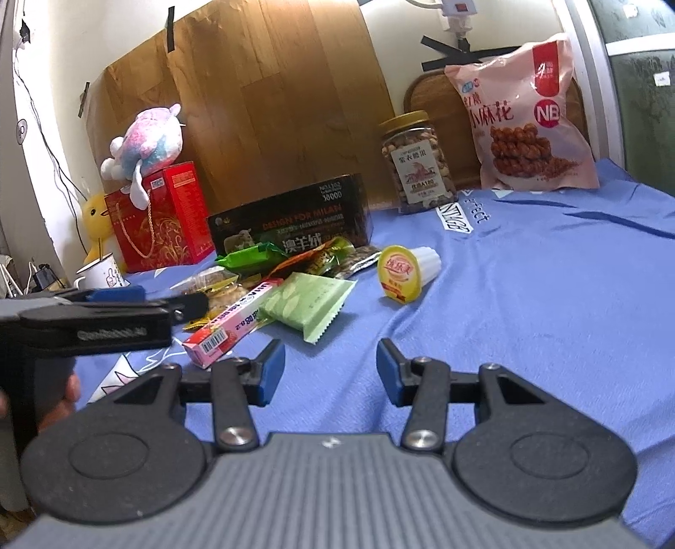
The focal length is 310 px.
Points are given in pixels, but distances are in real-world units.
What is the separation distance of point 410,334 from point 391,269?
0.184 feet

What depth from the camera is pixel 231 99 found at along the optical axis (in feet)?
1.623

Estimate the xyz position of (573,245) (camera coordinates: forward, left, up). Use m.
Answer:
(0.229, -0.228, 0.027)

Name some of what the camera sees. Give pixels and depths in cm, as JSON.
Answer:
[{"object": "red gift bag", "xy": [160, 220], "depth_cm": 50.6}, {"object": "cloth", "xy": [549, 296], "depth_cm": 18.8}]

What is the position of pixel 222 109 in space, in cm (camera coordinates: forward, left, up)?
(50.6, 20.2, 30.7)

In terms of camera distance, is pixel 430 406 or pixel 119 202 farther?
pixel 119 202

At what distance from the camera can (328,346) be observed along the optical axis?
222 millimetres

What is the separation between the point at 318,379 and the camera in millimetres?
195

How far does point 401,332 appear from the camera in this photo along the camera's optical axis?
0.212 m

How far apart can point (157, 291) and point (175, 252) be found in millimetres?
112

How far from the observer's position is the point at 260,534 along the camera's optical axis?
1.34 inches

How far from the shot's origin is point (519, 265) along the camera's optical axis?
0.765 ft

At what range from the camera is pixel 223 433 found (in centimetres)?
5.8

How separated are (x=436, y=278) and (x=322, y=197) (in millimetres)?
157

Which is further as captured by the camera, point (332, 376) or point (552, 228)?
point (552, 228)

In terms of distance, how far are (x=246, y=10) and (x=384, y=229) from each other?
479 millimetres

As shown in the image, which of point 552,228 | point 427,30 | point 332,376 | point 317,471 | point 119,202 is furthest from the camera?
point 119,202

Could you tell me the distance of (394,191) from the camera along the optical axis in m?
0.521
